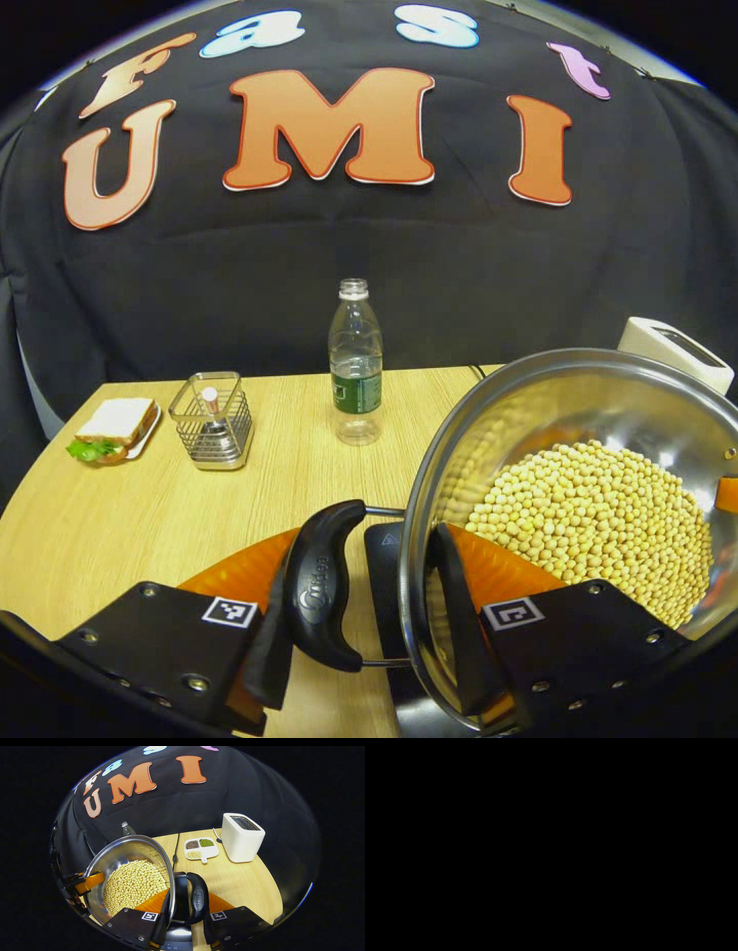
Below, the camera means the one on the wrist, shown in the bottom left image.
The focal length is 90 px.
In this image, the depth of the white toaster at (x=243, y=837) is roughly 23 cm.
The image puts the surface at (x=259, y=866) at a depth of 27 cm.
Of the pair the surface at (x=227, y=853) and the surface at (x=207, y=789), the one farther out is the surface at (x=207, y=789).
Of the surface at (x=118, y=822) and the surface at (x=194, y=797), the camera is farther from the surface at (x=118, y=822).
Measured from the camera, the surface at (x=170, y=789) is 41 cm away.
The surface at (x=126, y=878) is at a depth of 20 cm.
